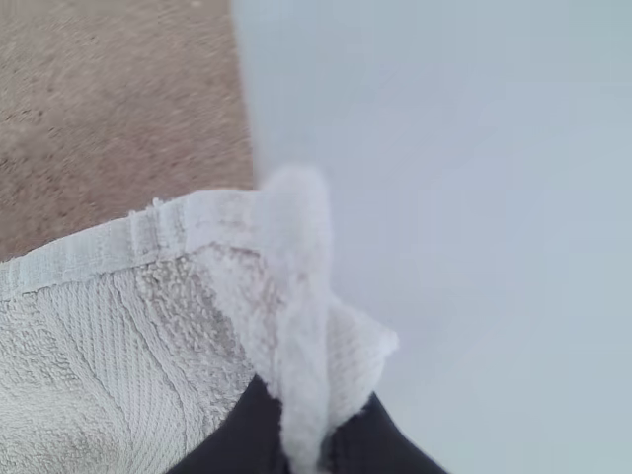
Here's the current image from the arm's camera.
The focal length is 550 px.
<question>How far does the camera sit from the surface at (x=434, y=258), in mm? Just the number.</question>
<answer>138</answer>
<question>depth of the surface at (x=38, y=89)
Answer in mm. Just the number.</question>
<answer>137</answer>
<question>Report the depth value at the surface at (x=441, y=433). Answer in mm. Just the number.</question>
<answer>139</answer>
